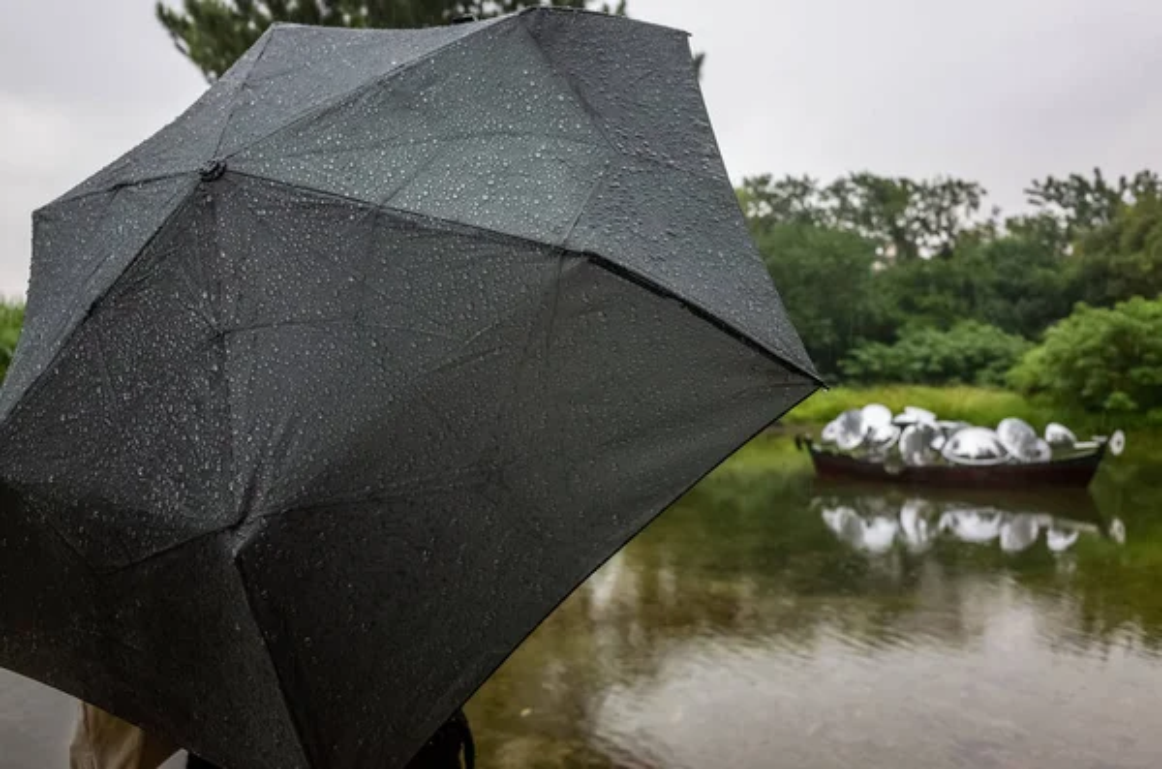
> Please tell me the depth of the umbrella rib at (556, 246) as seen from the camera. Reply in plain English.
The scene depth at the umbrella rib at (556, 246) is 45.9 inches.
> What's the real length of the umbrella rib at (556, 246), longest dimension? Reply in plain English.
The longest visible dimension of the umbrella rib at (556, 246) is 18.9 inches.
